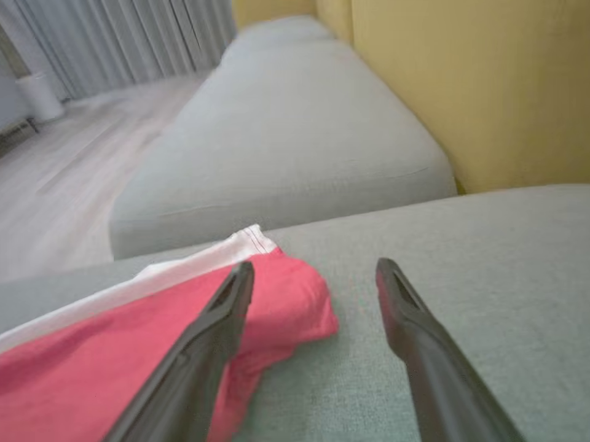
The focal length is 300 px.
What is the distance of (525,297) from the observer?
0.191 meters

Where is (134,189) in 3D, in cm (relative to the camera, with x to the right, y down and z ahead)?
(-25.8, -4.9, 50.5)

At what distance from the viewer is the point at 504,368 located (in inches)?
6.15

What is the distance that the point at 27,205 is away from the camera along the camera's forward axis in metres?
1.434

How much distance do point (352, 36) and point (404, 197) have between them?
3.707 ft

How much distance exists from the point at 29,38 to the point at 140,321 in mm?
4051

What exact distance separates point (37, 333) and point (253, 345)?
6.09 inches

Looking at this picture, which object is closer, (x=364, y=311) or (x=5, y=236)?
(x=364, y=311)

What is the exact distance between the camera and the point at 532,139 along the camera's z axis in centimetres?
37.7

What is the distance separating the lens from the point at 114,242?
1.605ft

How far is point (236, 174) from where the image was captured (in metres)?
0.470

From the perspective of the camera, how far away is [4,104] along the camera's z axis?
87.35 inches

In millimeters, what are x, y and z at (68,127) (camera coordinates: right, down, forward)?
(-1710, -701, 2396)

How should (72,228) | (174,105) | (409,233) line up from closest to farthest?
(409,233) → (72,228) → (174,105)

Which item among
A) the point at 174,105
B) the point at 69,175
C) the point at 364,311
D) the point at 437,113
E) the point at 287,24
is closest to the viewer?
the point at 364,311

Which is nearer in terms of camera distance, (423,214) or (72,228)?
(423,214)

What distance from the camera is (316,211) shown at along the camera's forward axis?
438 mm

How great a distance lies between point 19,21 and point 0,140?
125.5cm

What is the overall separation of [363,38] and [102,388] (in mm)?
1212

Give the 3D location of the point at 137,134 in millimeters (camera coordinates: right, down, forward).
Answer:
(-951, -525, 1927)

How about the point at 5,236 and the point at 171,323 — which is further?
the point at 5,236

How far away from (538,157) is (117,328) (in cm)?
50.3

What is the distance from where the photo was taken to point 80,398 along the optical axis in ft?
0.528
